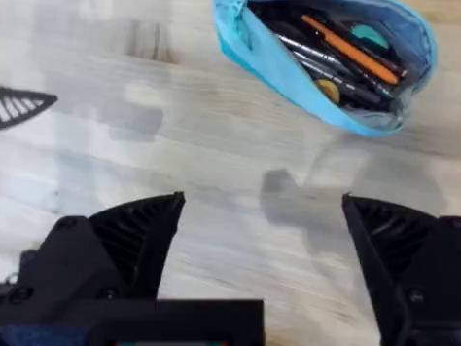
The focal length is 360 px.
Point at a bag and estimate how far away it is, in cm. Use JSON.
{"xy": [328, 57], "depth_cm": 36.4}
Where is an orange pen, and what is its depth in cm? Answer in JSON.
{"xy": [352, 50], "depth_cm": 34.8}
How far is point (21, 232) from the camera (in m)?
0.51
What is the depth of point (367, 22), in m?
0.35
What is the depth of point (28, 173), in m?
0.50
